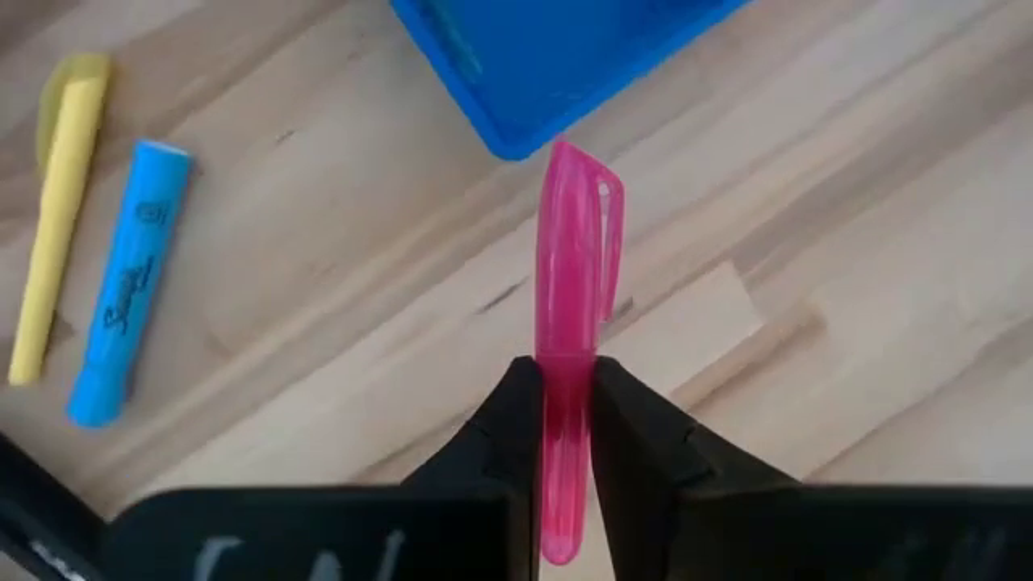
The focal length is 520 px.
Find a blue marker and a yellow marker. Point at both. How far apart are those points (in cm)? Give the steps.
Blue marker: pixel (155, 186), depth ~ 19.6 cm
Yellow marker: pixel (73, 96), depth ~ 19.1 cm
Offset in the image plane ~ 4.2 cm
Depth offset = 19.6 - 19.1 = 0.5 cm
Total distance = sqrt(offset in the image plane**2 + depth offset**2) = sqrt(4.2**2 + 0.5**2) = 4.2 cm
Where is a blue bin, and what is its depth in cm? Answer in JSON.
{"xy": [533, 57], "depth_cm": 21.7}
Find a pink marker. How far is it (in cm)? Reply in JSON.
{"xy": [583, 191], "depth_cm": 9.7}
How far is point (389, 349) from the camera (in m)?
0.238
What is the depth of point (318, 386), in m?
0.237
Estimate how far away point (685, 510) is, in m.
0.057
